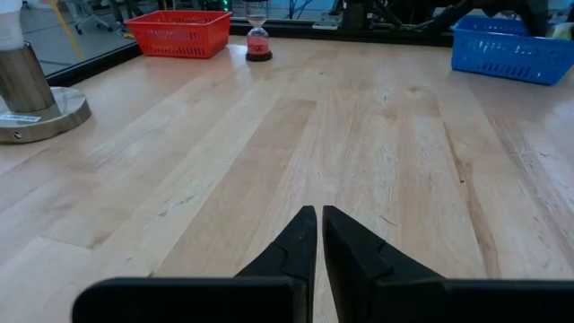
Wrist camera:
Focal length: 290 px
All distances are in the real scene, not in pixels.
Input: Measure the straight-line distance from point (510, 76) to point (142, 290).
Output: Approximately 0.500m
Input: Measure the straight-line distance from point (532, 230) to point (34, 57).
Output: Approximately 0.450m
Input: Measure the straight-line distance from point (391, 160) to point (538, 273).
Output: Approximately 0.124m
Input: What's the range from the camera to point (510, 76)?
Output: Approximately 0.394m
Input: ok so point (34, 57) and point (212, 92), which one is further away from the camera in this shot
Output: Point (212, 92)
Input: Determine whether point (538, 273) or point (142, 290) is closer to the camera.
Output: Point (142, 290)
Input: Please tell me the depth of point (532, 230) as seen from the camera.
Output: Approximately 0.190m
